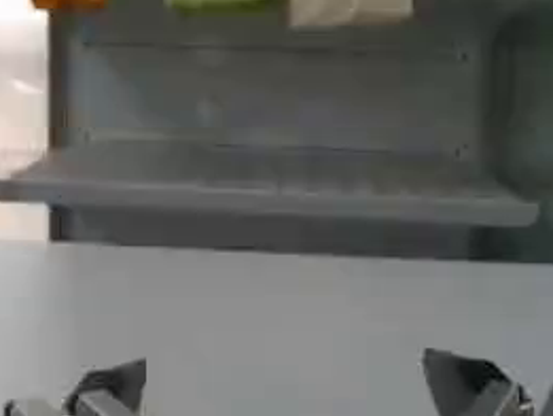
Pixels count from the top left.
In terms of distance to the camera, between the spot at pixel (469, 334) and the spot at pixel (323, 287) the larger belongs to the spot at pixel (323, 287).
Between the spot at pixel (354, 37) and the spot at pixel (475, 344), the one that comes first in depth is the spot at pixel (475, 344).
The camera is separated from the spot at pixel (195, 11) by 109.0 centimetres.
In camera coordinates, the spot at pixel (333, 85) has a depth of 147.2 centimetres.
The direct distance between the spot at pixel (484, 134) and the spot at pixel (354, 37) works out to 33.3 centimetres.
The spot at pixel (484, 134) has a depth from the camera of 145.5 centimetres.
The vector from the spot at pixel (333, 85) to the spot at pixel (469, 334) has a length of 105.6 centimetres.
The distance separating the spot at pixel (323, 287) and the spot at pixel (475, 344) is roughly 13.7 centimetres.
